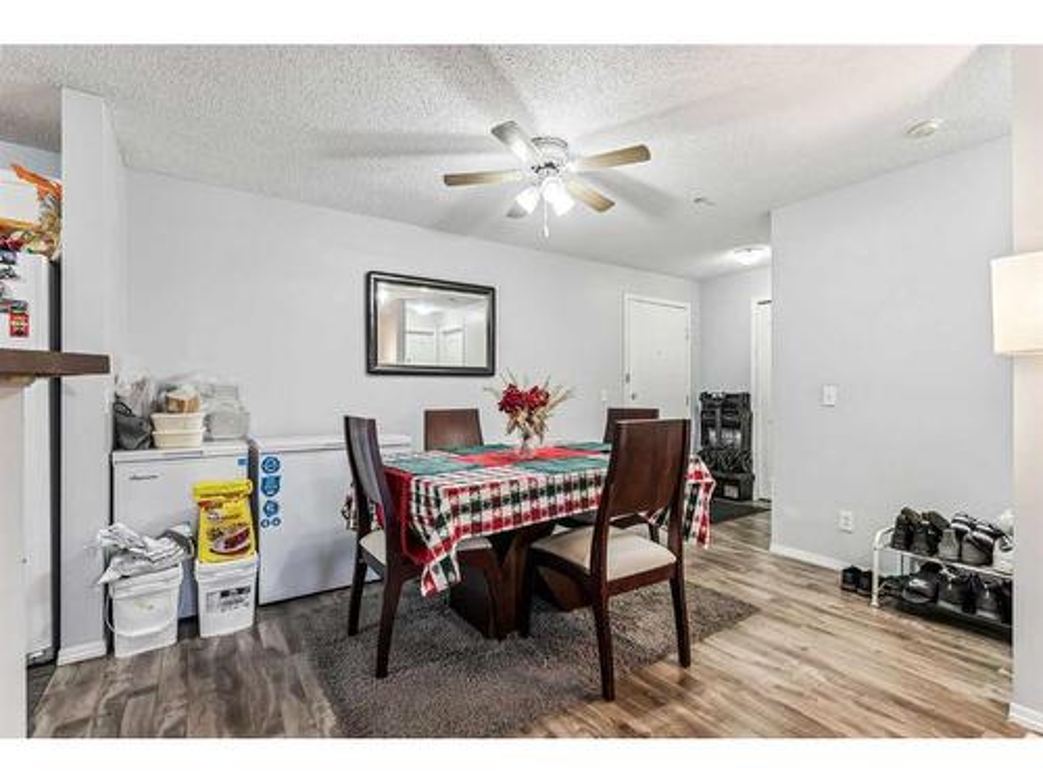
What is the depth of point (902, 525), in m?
2.498
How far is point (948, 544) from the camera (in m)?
2.291
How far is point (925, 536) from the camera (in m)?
2.424
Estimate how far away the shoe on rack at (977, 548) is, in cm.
221.5
